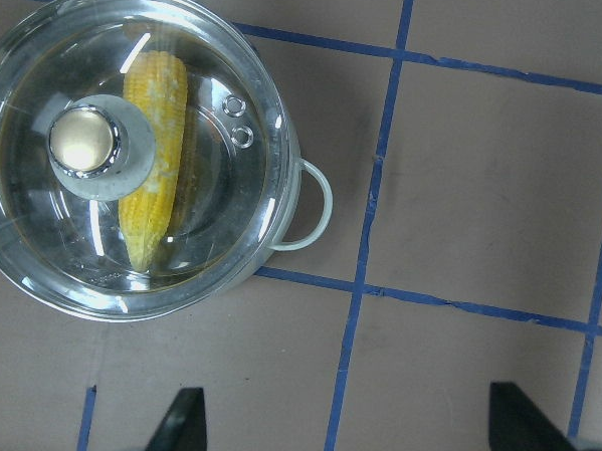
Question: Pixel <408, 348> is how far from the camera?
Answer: 18.3 inches

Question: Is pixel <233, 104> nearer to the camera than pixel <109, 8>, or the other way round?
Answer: Pixel <109, 8>

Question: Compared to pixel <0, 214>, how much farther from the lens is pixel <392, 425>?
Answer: 4.2 inches

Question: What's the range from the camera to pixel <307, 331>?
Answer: 18.4 inches

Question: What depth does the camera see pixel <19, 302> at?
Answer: 18.9 inches

